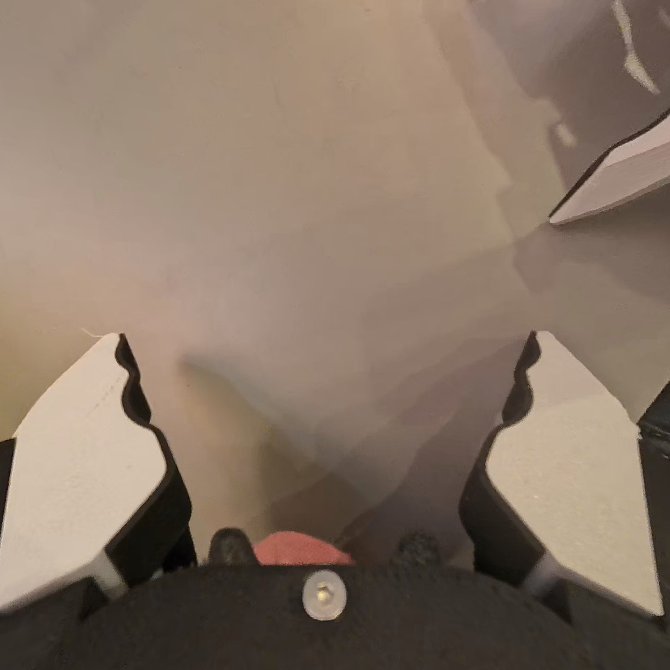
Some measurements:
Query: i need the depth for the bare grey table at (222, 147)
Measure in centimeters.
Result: 16.4 cm
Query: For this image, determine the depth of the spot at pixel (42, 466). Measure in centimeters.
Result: 6.9 cm
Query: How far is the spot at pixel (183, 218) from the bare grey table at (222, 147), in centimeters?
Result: 3.7 cm
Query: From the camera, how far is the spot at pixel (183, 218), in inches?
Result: 6.3 in
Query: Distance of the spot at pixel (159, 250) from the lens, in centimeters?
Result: 15.8 cm
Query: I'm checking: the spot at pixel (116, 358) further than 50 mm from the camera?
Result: yes
